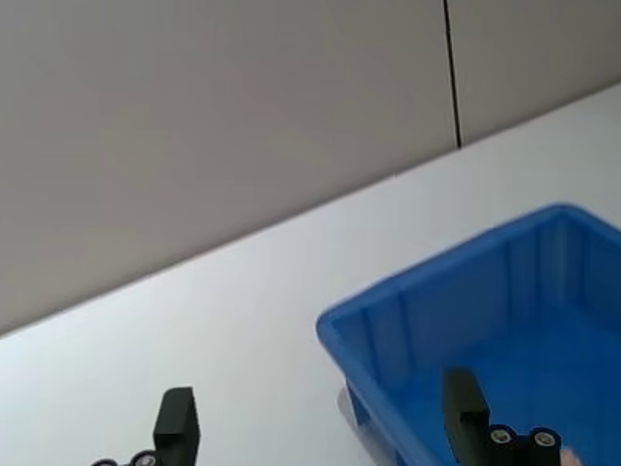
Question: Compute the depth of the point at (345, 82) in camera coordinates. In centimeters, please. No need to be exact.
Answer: 53 cm or so.

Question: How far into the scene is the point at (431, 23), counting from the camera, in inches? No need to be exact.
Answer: It's about 21 in away.

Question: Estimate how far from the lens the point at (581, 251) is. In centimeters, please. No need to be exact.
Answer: About 37 cm.

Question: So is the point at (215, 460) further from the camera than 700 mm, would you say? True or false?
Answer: False

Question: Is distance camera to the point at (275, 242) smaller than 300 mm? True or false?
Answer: False

